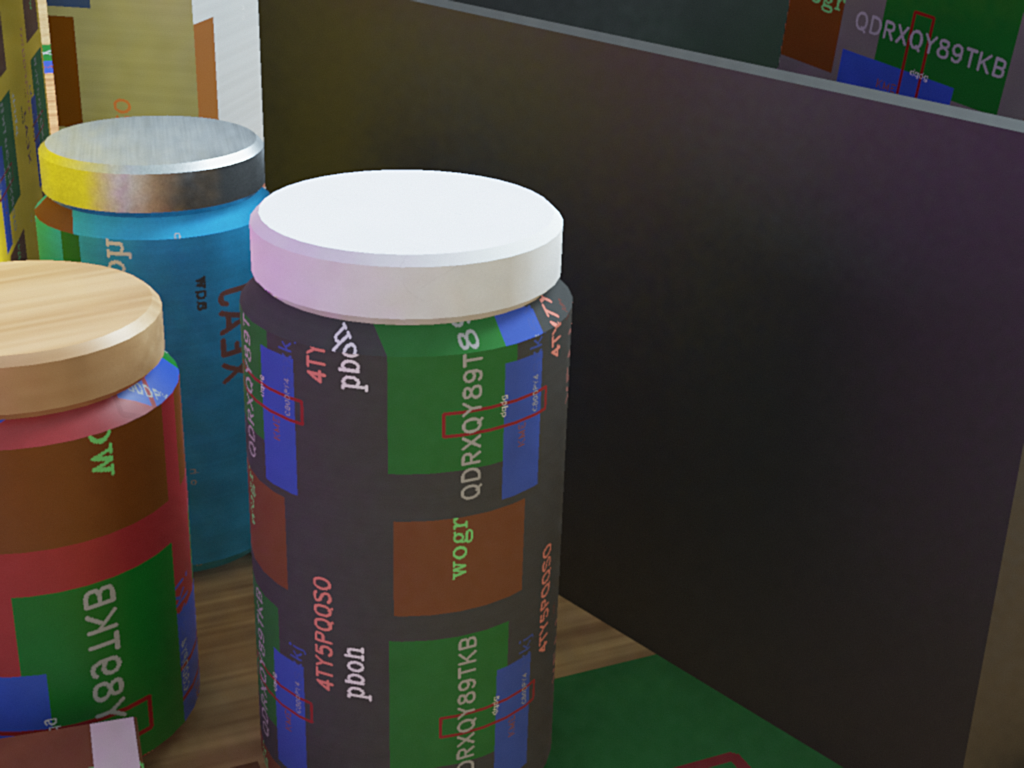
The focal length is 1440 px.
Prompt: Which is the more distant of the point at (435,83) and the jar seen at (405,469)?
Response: the point at (435,83)

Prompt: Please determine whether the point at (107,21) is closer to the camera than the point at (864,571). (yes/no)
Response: no

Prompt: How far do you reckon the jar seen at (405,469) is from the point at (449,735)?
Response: roughly 6.9cm

